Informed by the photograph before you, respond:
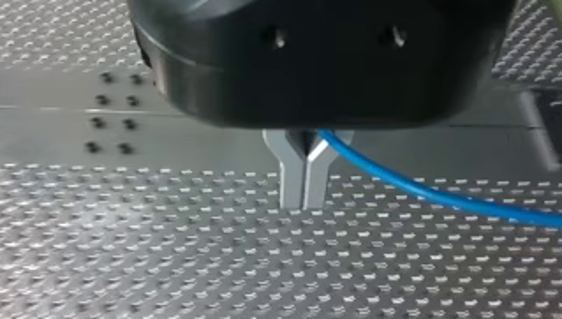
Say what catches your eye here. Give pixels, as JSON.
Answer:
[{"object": "blue cable", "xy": [458, 203]}]

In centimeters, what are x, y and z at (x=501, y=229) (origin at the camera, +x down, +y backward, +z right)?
(6.3, -48.7, 19.7)

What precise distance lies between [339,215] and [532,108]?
0.825ft

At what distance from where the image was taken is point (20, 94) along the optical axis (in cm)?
53.5

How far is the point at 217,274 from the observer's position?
0.440 metres

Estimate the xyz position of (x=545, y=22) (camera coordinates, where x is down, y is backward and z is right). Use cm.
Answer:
(-16.6, -66.2, 31.9)

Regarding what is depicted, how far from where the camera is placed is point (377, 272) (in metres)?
0.453

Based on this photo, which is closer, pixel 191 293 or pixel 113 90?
pixel 191 293

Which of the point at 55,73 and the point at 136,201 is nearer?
the point at 136,201

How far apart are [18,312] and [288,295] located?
211mm

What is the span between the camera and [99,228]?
456mm

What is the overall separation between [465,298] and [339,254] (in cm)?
10.8

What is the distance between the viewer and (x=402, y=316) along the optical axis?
1.421ft

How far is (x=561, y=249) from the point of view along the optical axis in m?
0.479

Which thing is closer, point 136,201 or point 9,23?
point 136,201

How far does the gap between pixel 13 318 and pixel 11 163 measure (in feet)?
0.491

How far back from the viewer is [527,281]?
0.459m

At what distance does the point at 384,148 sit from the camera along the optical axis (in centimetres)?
52.9
